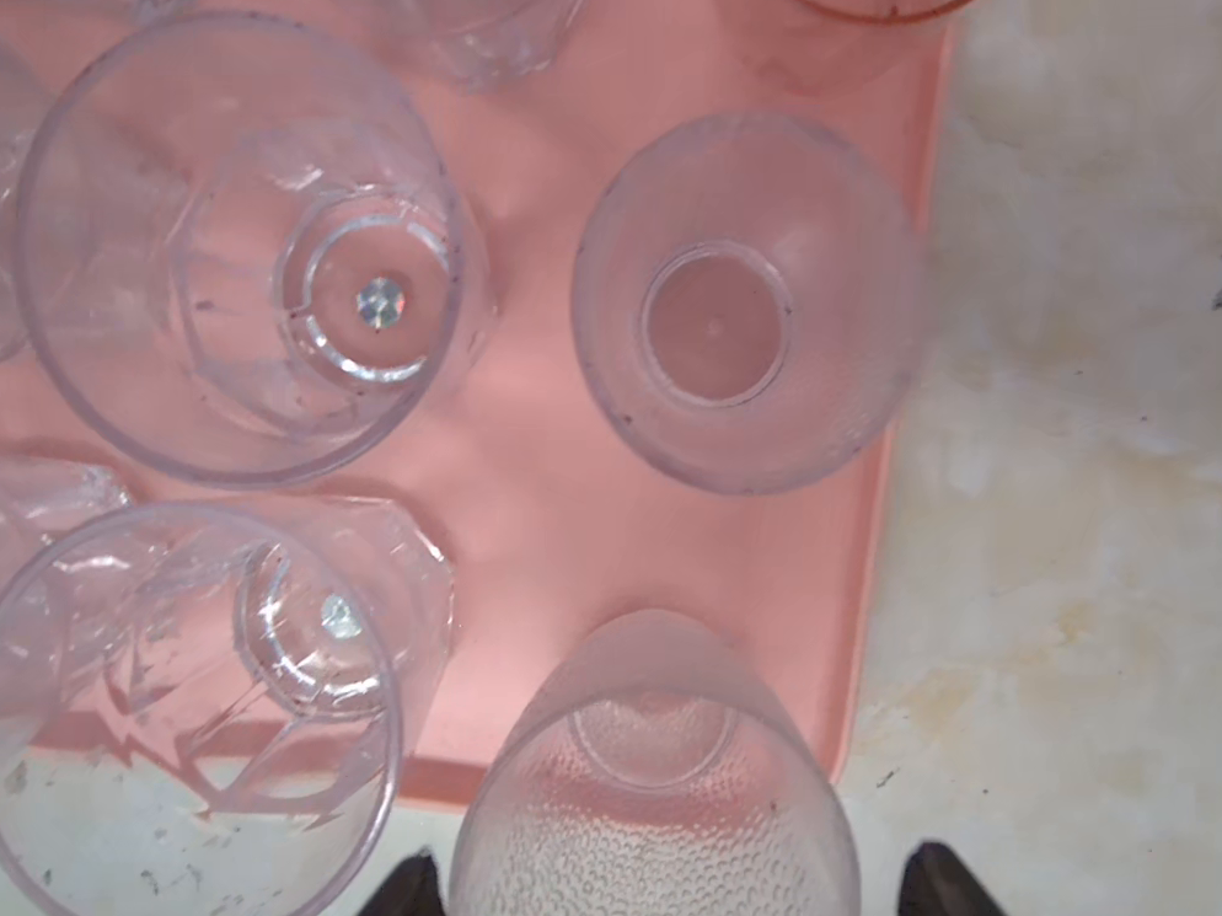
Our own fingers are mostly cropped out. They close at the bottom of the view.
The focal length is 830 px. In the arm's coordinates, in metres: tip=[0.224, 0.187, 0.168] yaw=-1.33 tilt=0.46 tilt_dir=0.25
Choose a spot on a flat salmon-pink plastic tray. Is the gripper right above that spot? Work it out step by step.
Flat salmon-pink plastic tray: pixel (521, 540)
Going straight down, the gripper lands at: (664, 596)
Offset right in the picture ≈ -0.043 m
Offset up in the picture ≈ 0.016 m
Picture right, in the arm's axes = (cos(yaw), sin(yaw)) = (cos(-1.33), sin(-1.33)) = (0.238, -0.971)
Picture up, in the arm's axes = (-sin(yaw), cos(yaw)) = (0.971, 0.238)
Move = offset right * picture right + offset up * picture up = -0.043 * (0.238, -0.971) + 0.016 * (0.971, 0.238) = (0.005, 0.046) m
Goal = tip + move = (0.224, 0.187) + (0.005, 0.046) = (0.229, 0.233) m
Distance to move = sqrt(0.005^2 + 0.046^2) = 0.046 m
Lined up (within 0.02 m)? 0.046 >= 0.02, so no
